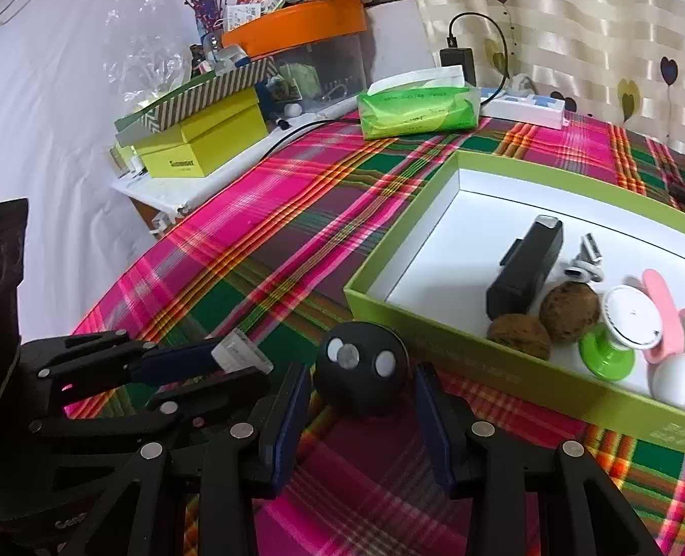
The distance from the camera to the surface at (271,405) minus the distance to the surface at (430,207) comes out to -9.7cm.
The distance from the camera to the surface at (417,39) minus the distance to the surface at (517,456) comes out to 40.2cm.
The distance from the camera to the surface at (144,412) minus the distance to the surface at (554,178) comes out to -7.5cm.
